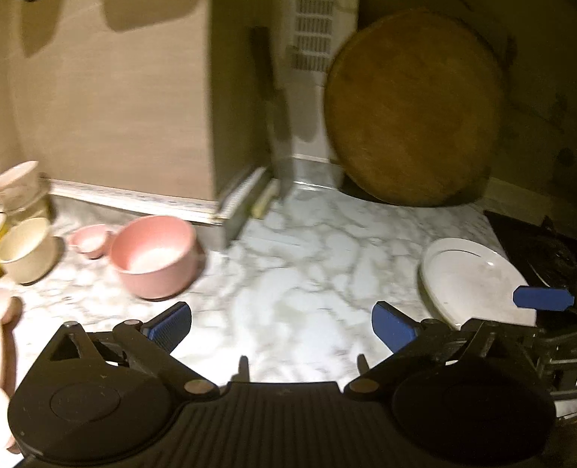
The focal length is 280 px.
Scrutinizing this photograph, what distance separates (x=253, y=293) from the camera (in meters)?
0.336

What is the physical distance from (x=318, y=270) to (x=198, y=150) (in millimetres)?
219

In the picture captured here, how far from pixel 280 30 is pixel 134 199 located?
38.0 centimetres

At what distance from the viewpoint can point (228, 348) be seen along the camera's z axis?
27.2cm

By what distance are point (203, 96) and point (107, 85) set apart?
0.503 ft

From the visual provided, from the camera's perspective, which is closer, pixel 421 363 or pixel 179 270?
pixel 421 363

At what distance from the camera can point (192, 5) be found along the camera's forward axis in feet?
0.679

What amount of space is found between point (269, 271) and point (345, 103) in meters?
0.282

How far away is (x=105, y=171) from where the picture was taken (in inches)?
14.30

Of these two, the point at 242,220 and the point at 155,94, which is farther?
the point at 242,220

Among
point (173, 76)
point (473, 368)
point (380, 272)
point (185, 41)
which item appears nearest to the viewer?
point (473, 368)

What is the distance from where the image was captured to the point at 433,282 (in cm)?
34.4

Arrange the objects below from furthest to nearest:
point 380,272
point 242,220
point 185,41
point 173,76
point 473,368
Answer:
point 242,220
point 380,272
point 173,76
point 185,41
point 473,368

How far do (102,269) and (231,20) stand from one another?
37.7cm

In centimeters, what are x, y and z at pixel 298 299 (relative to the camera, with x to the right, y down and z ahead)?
(1.2, 7.9, 33.4)

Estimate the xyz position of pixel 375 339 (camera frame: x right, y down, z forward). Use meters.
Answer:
(0.099, 0.119, 0.291)

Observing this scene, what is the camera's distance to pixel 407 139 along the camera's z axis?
0.441 meters

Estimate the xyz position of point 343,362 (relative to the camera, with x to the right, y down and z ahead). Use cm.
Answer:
(5.7, 13.3, 26.7)

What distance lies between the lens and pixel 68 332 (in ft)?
0.238

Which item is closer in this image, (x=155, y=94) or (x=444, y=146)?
(x=155, y=94)

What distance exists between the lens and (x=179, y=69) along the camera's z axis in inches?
10.02

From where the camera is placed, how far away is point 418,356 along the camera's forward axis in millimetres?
72

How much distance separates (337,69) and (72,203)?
51.2cm
